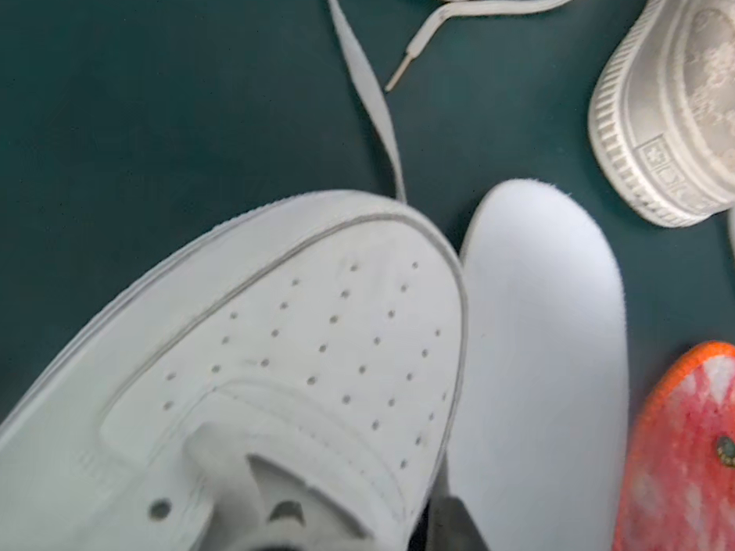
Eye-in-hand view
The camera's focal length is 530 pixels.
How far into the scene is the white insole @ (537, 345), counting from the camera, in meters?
Depth: 0.203 meters.
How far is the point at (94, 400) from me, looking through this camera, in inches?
Depth: 3.9 inches.
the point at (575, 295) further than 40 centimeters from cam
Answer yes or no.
No
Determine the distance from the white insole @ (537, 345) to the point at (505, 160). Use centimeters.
Straight line: 7.9 centimeters.
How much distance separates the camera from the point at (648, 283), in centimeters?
That's 25.6 centimeters.
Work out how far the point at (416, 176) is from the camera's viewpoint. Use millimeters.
It's 216 millimeters away.
